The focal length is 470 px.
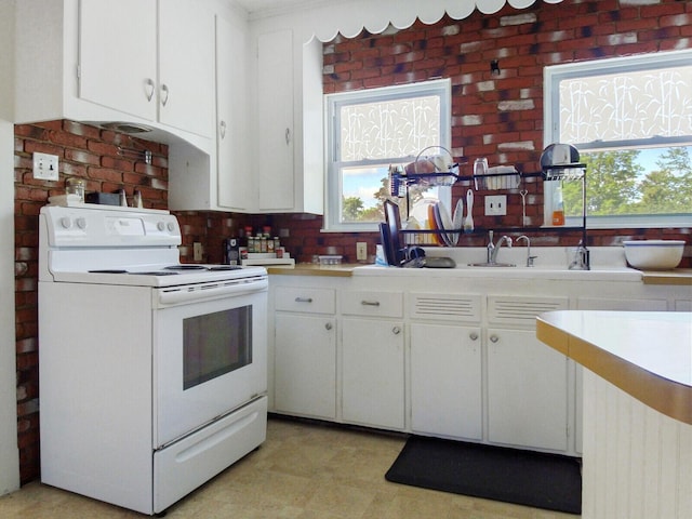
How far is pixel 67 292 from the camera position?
6.35 feet

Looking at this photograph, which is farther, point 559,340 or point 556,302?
point 556,302

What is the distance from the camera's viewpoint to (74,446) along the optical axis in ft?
6.34

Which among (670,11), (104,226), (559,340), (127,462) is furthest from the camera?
(670,11)

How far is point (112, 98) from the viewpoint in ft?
6.77

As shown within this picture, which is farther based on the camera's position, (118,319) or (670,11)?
(670,11)

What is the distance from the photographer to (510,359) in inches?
89.4

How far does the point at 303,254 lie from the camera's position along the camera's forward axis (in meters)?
3.37

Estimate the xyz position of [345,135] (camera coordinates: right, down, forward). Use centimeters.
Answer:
(0, -87, 335)

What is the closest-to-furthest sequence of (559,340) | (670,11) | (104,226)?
(559,340), (104,226), (670,11)

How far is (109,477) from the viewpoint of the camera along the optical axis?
6.08ft

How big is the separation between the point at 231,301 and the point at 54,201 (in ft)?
2.83

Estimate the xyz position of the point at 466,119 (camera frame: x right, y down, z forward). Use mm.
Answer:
(751, -873, 2951)

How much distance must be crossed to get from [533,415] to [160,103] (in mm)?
2346

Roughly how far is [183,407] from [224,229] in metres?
1.56

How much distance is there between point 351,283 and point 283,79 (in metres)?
1.43

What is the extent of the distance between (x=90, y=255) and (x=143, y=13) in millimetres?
1162

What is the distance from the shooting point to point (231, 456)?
2166mm

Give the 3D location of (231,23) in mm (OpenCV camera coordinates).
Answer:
(-698, -1446, 2898)

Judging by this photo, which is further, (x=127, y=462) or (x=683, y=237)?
(x=683, y=237)

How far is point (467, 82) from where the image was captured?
2.95m

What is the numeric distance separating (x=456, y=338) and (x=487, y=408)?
0.36 meters

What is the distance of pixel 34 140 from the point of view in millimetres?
2031
